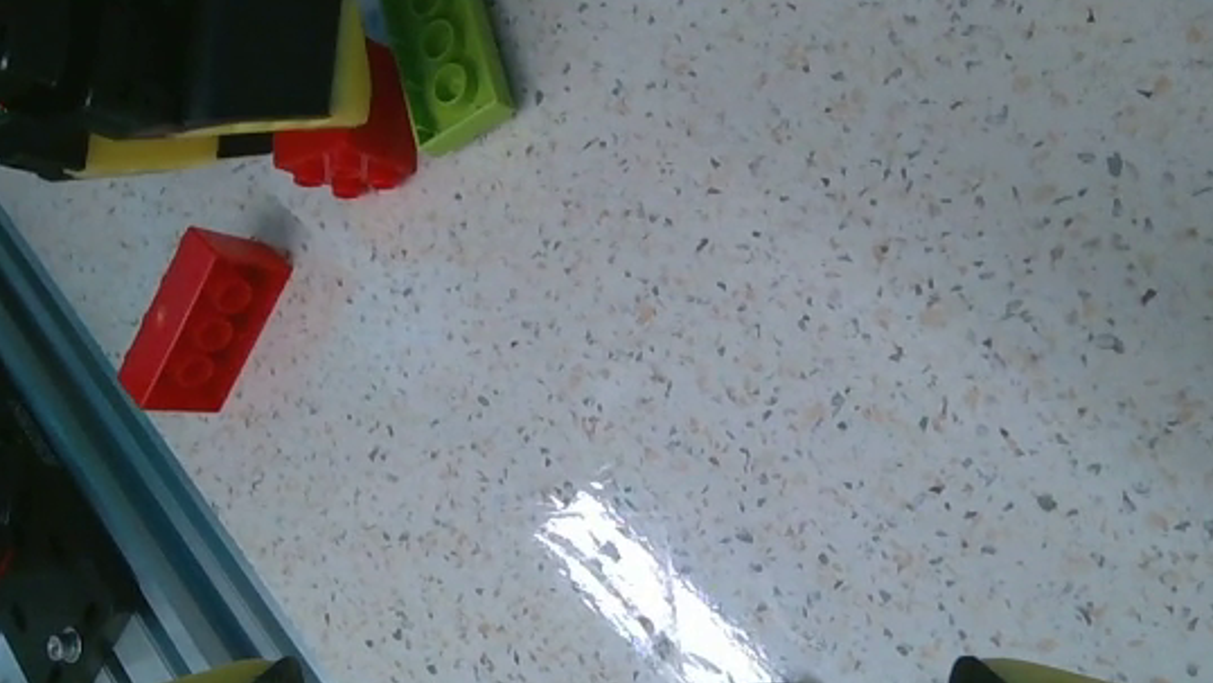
The loose red lego is at a depth of 0.299 m.
The estimate for the length of the loose red lego is 0.067 m.
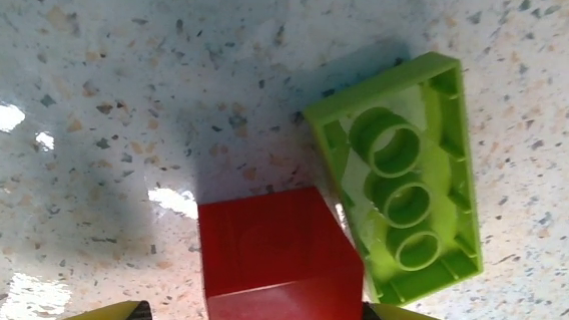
The red lego at x=278, y=305 is at a depth of 0.076 m.
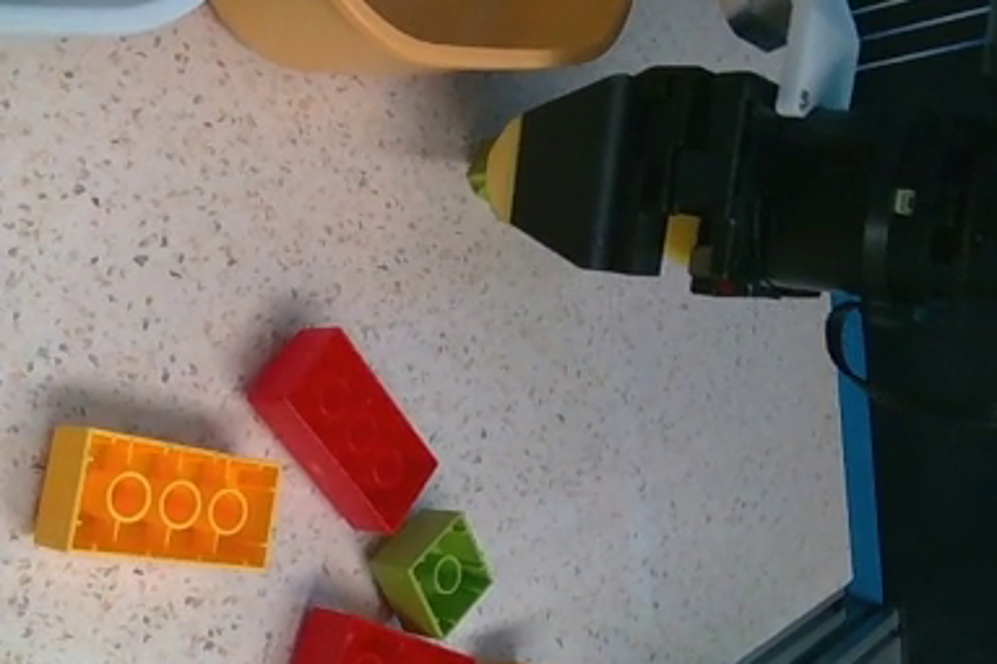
The orange brick is at a depth of 0.270 m.
